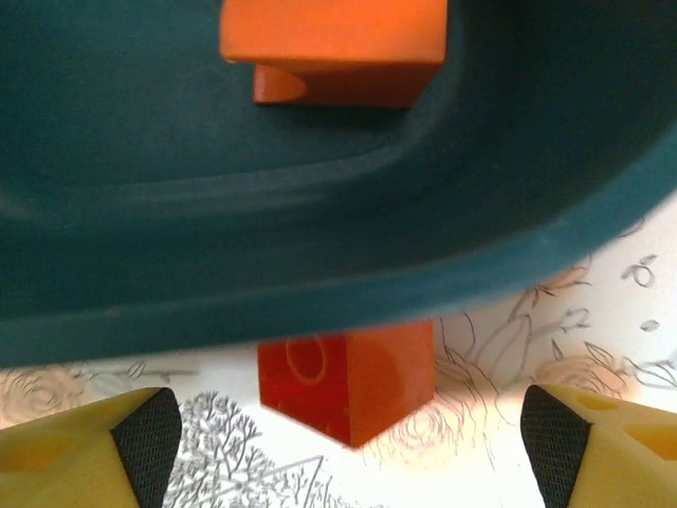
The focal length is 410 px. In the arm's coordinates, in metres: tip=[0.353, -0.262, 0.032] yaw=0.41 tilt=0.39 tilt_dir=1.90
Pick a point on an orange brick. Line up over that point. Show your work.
Orange brick: pixel (333, 48)
Going straight down, the gripper lands at: (350, 405)
Gap right in the picture ~ -0.002 m
Gap up in the picture ~ 0.071 m
Picture right, in the arm's axes = (cos(yaw), sin(yaw)) = (cos(0.41), sin(0.41)) = (0.917, 0.399)
Picture up, in the arm's axes = (-sin(yaw), cos(yaw)) = (-0.399, 0.917)
Move = gap right * picture right + gap up * picture up = -0.002 * (0.917, 0.399) + 0.071 * (-0.399, 0.917) = (-0.030, 0.064) m
Target = tip + move = (0.353, -0.262) + (-0.030, 0.064) = (0.323, -0.198) m
Length of the move = sqrt((-0.030)**2 + 0.064**2) = 0.071 m
Lined up before moving (within 0.02 m)? 0.071 >= 0.02, so no
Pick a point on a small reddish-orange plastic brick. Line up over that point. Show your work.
Small reddish-orange plastic brick: pixel (349, 382)
Going straight down, the gripper lands at: (350, 405)
Gap right in the picture ~ -0.001 m
Gap up in the picture ~ 0.011 m
Picture right, in the arm's axes = (cos(yaw), sin(yaw)) = (cos(0.41), sin(0.41)) = (0.917, 0.399)
Picture up, in the arm's axes = (-sin(yaw), cos(yaw)) = (-0.399, 0.917)
Move = gap right * picture right + gap up * picture up = -0.001 * (0.917, 0.399) + 0.011 * (-0.399, 0.917) = (-0.005, 0.010) m
Target = tip + move = (0.353, -0.262) + (-0.005, 0.010) = (0.348, -0.252) m
Length of the move = sqrt((-0.005)**2 + 0.010**2) = 0.011 m
Lined up before moving (within 0.02 m)? 0.011 < 0.02, so yes
